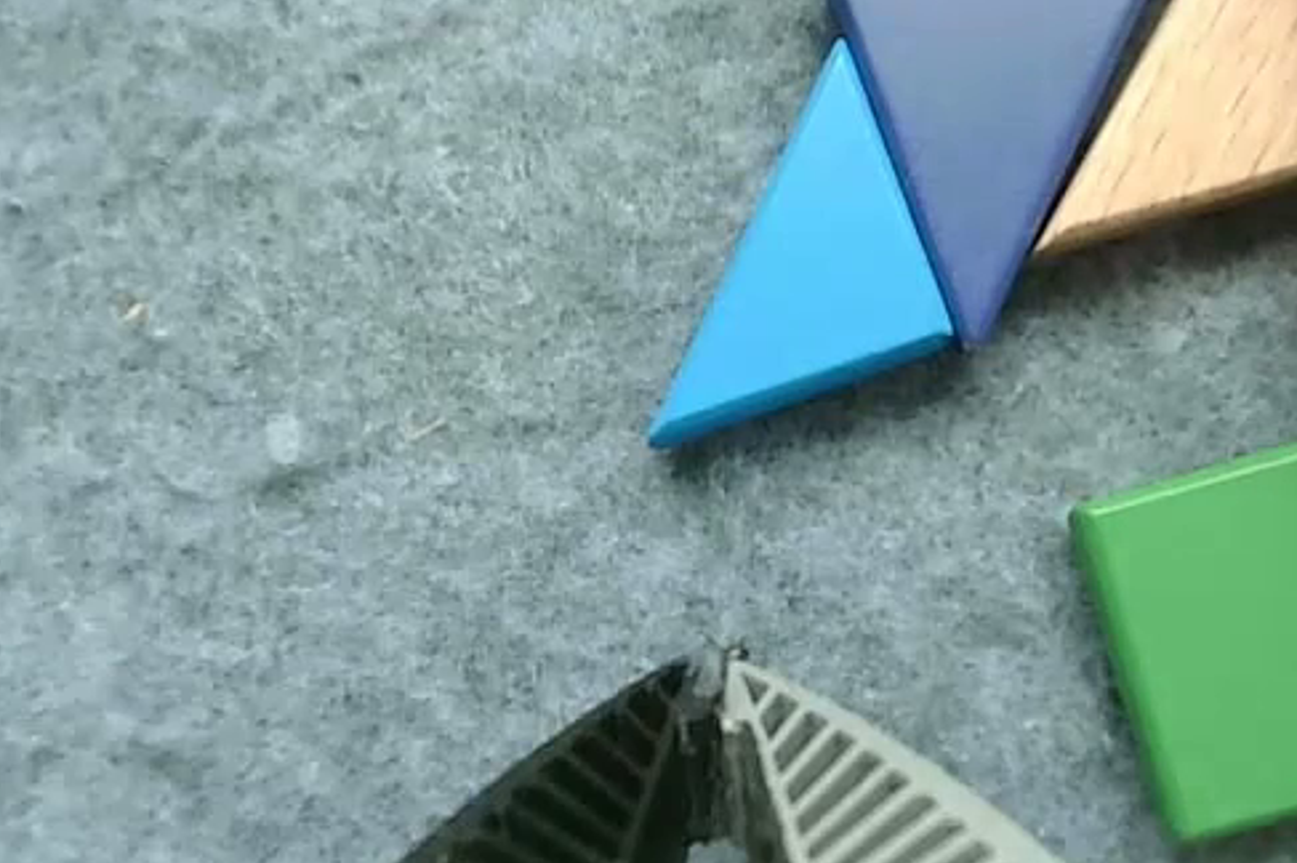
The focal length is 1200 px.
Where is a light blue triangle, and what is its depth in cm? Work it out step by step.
Pixel: (818, 270)
Endpoints: (739, 240), (948, 340)
Size in the image = √((948 - 739)² + (340 - 240)²) = 232 px
Physical size ≈ 2.4 cm
Depth = focal length × physical size / size in the image = 1200 × 2.4 / 232 = 12.4 cm
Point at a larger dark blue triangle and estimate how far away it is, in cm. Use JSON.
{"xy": [1029, 25], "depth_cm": 12.4}
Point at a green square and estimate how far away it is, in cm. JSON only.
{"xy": [1295, 624], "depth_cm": 11.8}
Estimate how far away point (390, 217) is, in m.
0.14
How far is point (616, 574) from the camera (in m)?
0.14
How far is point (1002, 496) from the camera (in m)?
0.13
